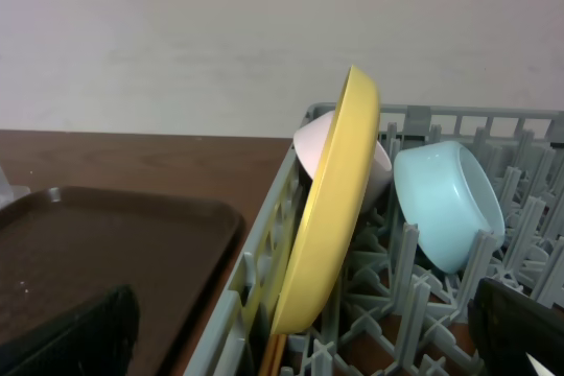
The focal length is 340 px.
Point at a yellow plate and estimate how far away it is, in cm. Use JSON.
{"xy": [342, 172], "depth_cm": 16.3}
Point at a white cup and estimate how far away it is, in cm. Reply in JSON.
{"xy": [309, 136], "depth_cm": 34.6}
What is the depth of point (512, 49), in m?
0.509
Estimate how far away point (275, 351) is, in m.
0.243
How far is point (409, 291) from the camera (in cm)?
20.5
